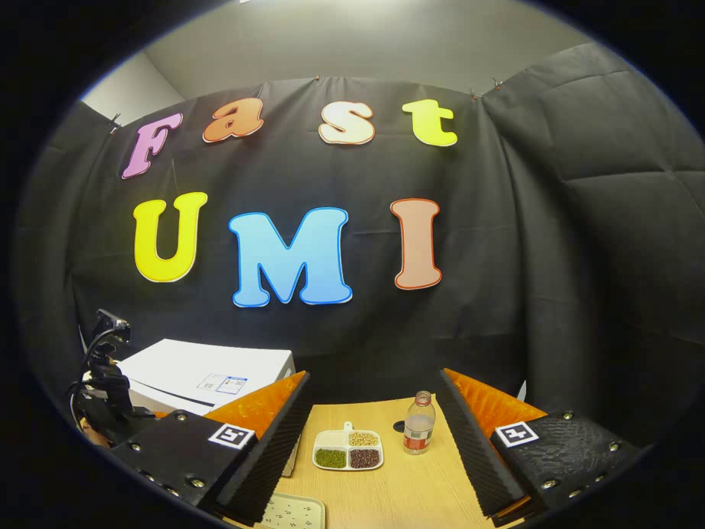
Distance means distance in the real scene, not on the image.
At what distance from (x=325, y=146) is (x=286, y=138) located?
0.14 meters

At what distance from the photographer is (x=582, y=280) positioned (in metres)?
0.41

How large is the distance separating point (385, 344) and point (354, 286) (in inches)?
8.67

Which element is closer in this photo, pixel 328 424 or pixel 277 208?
pixel 328 424

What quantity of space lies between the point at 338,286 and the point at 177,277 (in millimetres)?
506

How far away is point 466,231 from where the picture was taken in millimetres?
694

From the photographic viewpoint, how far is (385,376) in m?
0.69

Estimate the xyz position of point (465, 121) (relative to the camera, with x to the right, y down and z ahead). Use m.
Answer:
(0.414, -0.633, 0.710)

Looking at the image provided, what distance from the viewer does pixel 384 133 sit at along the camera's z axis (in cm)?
70.5

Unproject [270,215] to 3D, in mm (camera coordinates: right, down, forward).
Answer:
(-236, -160, 661)

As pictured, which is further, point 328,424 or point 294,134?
point 294,134

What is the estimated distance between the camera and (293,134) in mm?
672

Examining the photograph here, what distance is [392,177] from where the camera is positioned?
0.70 m

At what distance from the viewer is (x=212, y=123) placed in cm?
62.5

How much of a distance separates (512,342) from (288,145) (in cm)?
102.4

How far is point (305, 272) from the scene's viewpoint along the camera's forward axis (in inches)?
26.48

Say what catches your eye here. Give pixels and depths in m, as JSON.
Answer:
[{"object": "food tray", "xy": [347, 450], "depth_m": 0.403}]

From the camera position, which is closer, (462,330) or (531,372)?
(531,372)
